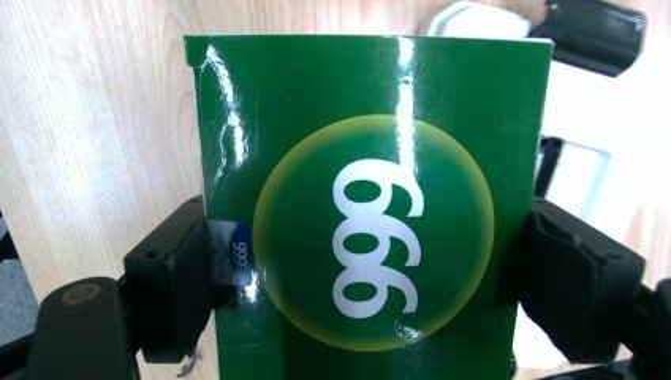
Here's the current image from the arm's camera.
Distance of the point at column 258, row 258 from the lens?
Roughly 0.079 m.
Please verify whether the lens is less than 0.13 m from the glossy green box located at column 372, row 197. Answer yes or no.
Yes.
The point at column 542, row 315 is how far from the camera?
Roughly 0.078 m.
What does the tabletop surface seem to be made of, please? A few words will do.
Light wood or wood-look laminate
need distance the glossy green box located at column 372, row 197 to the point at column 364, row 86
Roughly 0.023 m.
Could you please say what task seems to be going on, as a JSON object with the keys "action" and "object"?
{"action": "grasping", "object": "green box"}
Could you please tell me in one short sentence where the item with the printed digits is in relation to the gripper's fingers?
The green box is between the two black gripper fingers.
